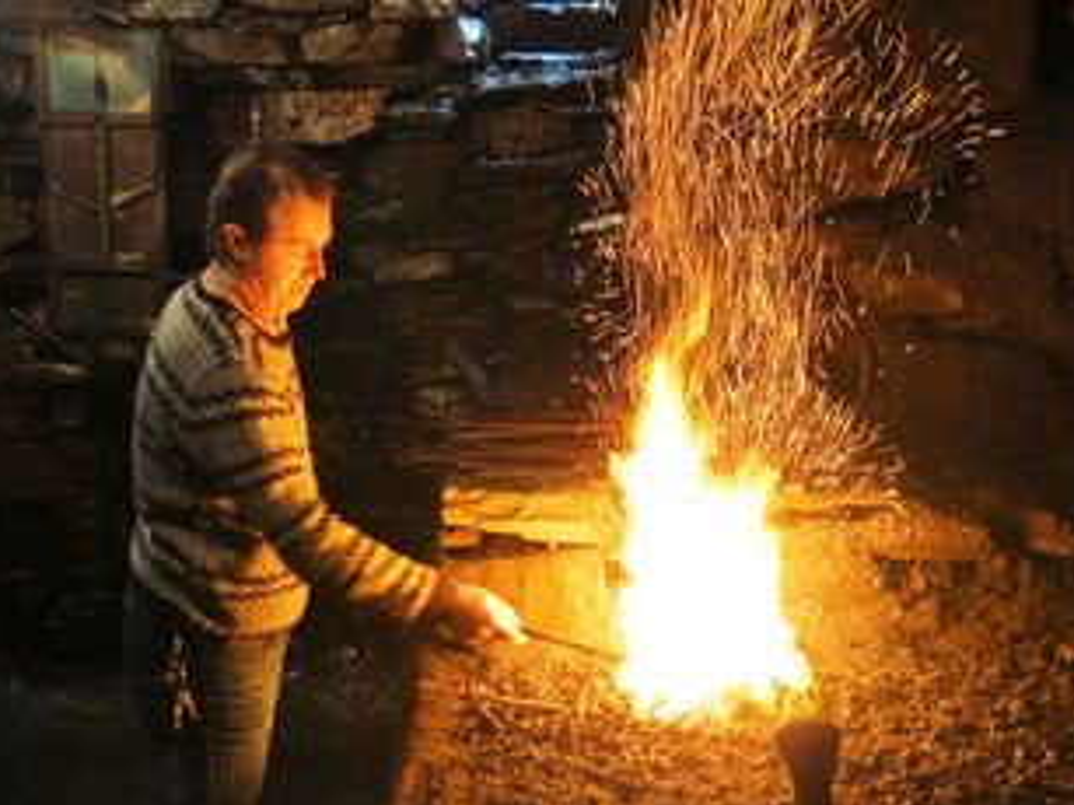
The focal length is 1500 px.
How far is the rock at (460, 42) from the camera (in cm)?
667.0
